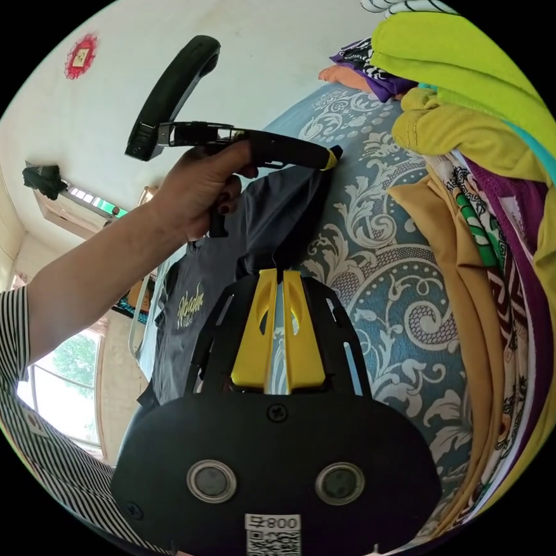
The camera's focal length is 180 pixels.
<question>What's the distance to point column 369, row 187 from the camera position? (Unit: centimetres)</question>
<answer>17.0</answer>
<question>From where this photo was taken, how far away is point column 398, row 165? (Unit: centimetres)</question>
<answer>14.6</answer>
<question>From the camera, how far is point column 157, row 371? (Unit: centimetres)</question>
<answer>51.2</answer>
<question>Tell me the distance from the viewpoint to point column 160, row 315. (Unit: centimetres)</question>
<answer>65.3</answer>
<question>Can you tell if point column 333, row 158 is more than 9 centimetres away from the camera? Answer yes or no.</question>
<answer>yes</answer>
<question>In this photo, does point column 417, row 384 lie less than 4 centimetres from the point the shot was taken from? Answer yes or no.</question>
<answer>no</answer>
